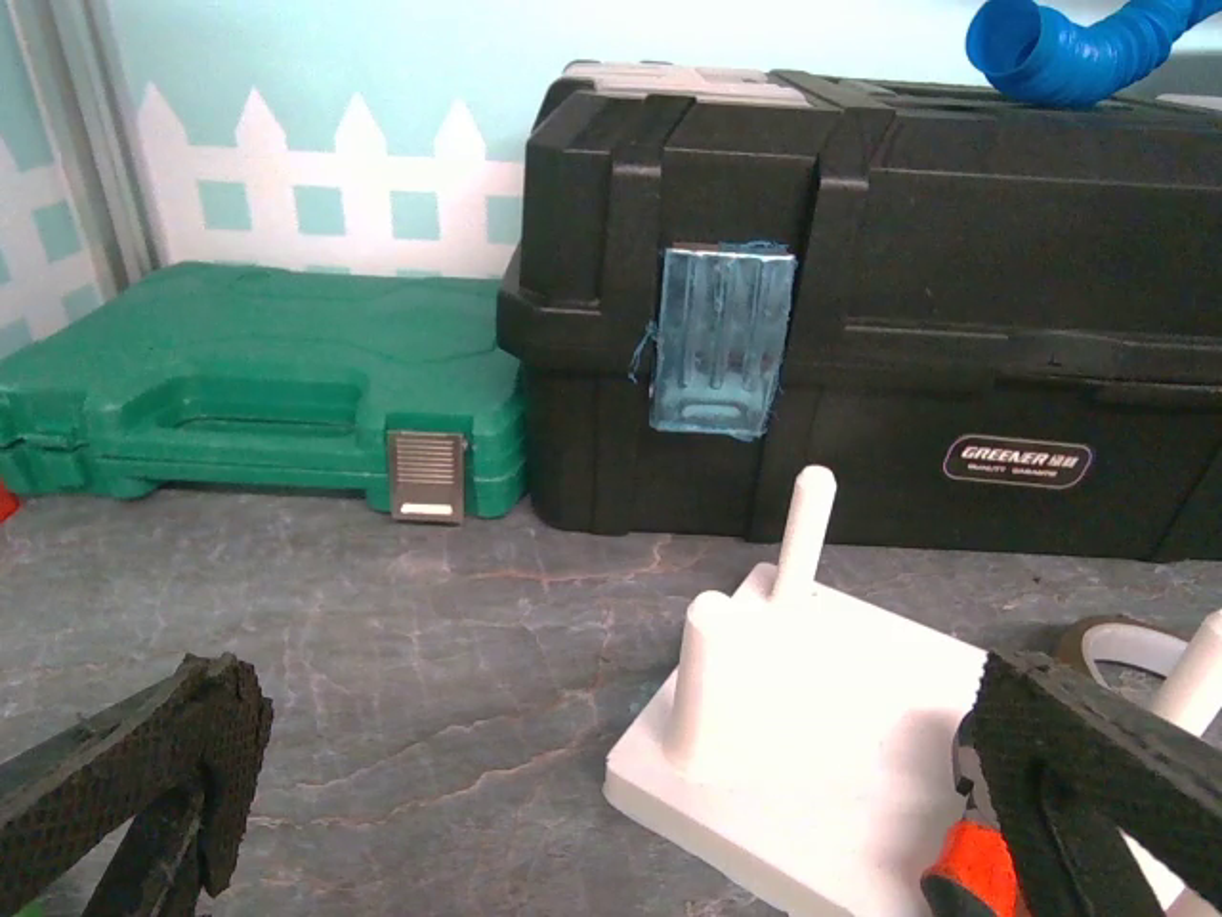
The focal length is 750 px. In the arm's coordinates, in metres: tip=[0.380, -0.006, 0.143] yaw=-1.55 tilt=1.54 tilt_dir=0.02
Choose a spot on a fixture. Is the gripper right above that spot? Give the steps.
Fixture: at (764, 765)
Where the gripper would land: below the image
Offset right in the image ≈ 0.045 m
Offset up in the image ≈ 0.088 m
Image right, in the arm's axes = (cos(yaw), sin(yaw)) = (cos(-1.55), sin(-1.55)) = (0.021, -1.000)
Image up, in the arm's axes = (-sin(yaw), cos(yaw)) = (1.000, 0.021)
Move = offset right * image right + offset up * image up = 0.045 * (0.021, -1.000) + 0.088 * (1.000, 0.021) = (0.089, -0.043) m
New position = tip + move = (0.380, -0.006) + (0.089, -0.043) = (0.469, -0.049) m
Length of the move = sqrt(0.089^2 + (-0.043)^2) = 0.099 m
Lined up (within 0.02 m)? 0.099 >= 0.02, so no
